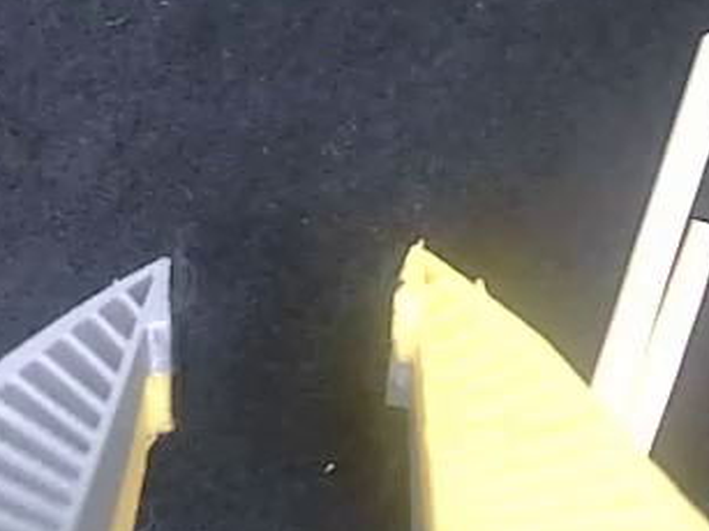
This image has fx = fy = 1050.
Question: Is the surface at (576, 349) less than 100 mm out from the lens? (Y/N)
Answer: N.

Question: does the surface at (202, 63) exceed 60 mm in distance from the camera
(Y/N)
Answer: Y.

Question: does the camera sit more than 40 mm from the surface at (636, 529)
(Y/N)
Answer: Y.

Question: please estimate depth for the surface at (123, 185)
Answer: It's roughly 138 mm from the lens.

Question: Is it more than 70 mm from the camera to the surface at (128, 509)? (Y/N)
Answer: Y.

